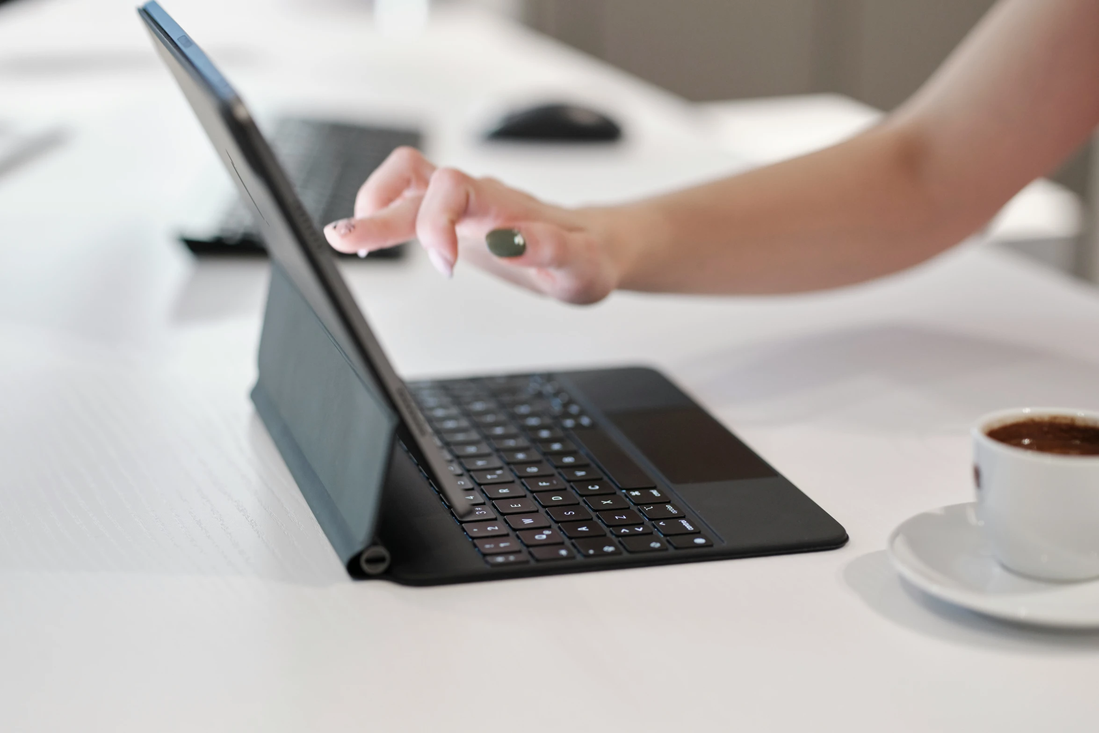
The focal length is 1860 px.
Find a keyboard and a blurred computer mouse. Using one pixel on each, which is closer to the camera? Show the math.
Keyboard: at (548, 476), depth: about 75.4 cm
Blurred computer mouse: at (556, 125), depth: about 140.5 cm
Depths: 75.4 < 140.5
Answer: keyboard
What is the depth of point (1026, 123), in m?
0.894
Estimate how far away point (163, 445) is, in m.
0.803
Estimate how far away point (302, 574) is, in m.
0.692
